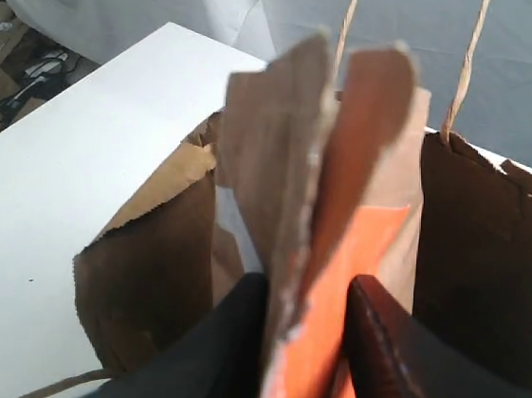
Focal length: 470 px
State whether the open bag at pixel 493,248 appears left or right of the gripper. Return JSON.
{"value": "right"}

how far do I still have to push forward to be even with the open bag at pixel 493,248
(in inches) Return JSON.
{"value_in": 3.6}

